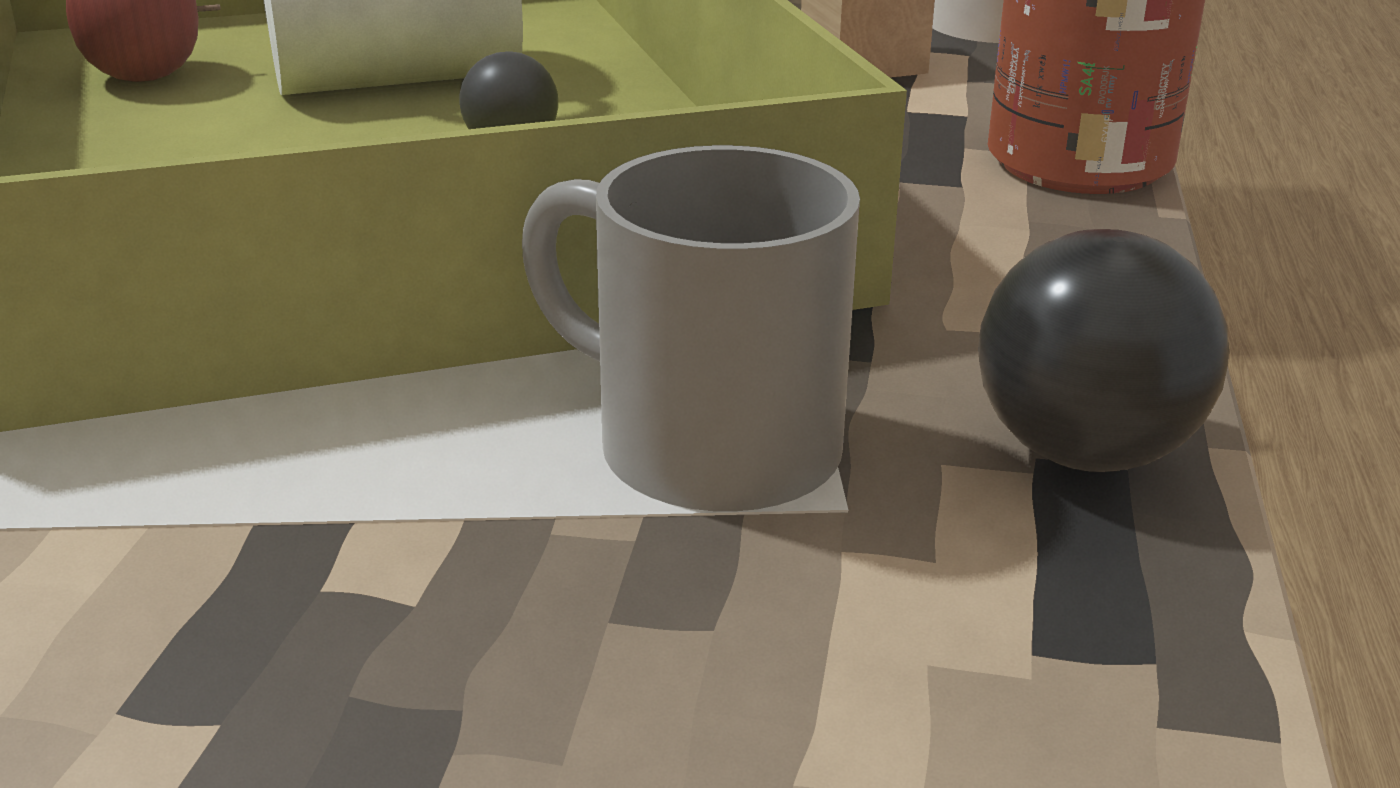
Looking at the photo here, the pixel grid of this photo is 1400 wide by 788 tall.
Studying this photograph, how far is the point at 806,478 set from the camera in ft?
1.36

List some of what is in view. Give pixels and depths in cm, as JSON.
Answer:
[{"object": "mug", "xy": [712, 319], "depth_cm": 38.0}]

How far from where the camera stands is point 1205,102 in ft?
9.64

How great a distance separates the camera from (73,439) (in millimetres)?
437

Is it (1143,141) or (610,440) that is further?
(1143,141)

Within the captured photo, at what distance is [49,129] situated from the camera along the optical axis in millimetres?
642

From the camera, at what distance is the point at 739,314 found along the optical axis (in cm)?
37.9

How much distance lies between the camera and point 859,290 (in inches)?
20.05

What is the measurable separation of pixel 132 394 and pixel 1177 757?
0.997 ft

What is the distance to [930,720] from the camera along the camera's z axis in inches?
13.40

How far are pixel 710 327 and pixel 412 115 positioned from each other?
1.066 feet

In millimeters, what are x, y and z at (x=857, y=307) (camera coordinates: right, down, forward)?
(53, -29, 512)

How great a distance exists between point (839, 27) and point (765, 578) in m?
0.39

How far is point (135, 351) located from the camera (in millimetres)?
441

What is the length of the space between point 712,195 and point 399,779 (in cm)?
18.9

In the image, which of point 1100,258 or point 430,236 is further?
point 430,236

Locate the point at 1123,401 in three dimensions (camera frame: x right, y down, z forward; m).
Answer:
(0.108, 0.002, 0.391)

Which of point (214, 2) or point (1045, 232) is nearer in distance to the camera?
point (1045, 232)
